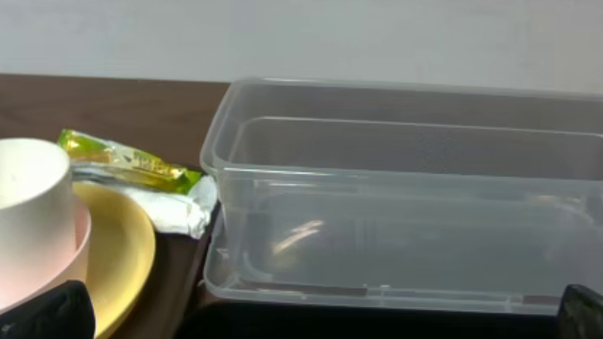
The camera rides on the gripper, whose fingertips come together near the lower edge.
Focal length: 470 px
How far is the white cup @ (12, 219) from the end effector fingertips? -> 21.2 cm
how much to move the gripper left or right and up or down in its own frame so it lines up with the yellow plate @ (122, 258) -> 13.2 cm to the left, 12.2 cm down
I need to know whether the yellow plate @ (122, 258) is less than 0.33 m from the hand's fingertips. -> yep
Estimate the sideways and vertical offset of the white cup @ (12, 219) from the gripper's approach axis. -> 15.7 cm to the left, 5.8 cm down
